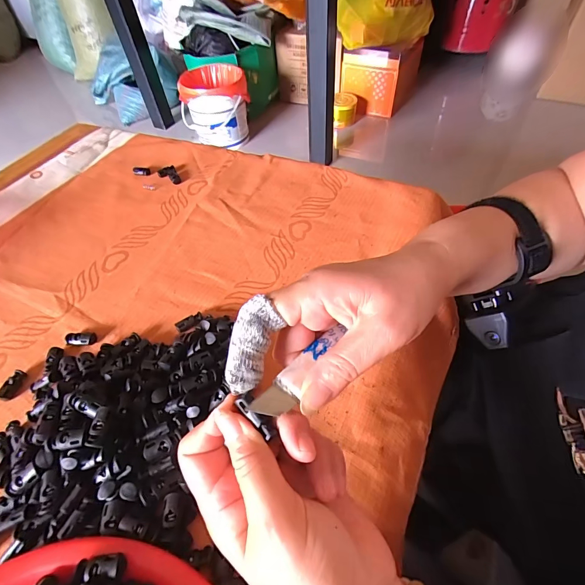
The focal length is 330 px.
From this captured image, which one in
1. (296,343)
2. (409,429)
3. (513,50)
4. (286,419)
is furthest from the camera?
(513,50)

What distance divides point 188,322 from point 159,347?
0.038 metres

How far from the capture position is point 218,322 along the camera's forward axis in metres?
0.314

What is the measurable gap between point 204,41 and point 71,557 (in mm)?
1713

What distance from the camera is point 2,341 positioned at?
345mm

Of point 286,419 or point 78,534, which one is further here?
point 78,534

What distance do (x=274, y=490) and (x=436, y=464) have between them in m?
0.269

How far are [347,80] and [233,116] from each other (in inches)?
22.09

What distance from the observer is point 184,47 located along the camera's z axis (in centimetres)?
145.2

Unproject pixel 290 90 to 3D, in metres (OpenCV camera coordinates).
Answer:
(-0.010, -0.997, 1.657)

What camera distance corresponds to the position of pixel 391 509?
24.6cm

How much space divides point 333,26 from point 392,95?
0.512 m

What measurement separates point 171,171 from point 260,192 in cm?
14.6

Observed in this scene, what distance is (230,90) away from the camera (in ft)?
4.255

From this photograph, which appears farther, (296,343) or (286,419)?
(296,343)

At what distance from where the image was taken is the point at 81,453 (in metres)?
0.242

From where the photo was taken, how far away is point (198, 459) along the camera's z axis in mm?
175

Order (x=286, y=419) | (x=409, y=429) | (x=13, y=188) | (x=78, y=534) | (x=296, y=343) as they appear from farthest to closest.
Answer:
(x=13, y=188) > (x=409, y=429) > (x=78, y=534) > (x=296, y=343) > (x=286, y=419)

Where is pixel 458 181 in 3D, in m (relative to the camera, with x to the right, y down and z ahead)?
(0.936, -0.626, 1.891)

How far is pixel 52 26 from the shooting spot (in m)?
1.904

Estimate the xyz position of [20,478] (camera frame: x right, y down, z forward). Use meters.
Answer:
(-0.197, 0.134, 0.242)

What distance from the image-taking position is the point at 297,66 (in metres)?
1.585

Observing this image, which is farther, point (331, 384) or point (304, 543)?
point (331, 384)
